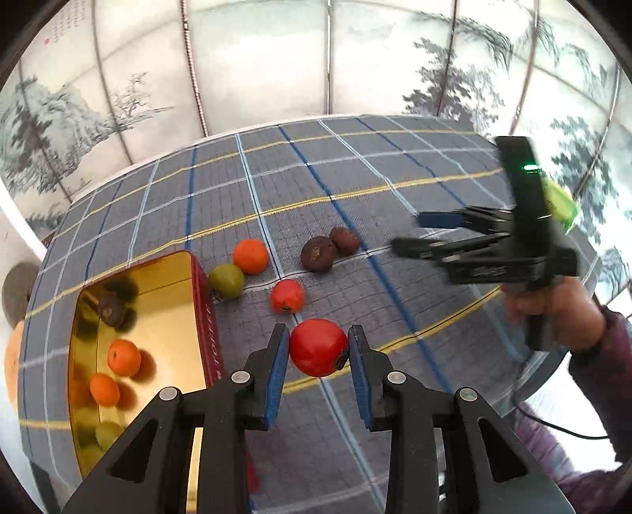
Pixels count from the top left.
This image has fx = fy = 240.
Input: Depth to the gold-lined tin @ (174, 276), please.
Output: 24.3 cm or so.
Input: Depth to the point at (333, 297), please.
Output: 24.4 cm or so.
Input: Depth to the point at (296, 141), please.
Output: 46.1 cm or so.
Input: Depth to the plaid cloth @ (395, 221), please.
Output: 31.2 cm or so.
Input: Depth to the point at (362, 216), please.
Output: 31.7 cm or so.
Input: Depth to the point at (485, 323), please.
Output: 22.1 cm or so.
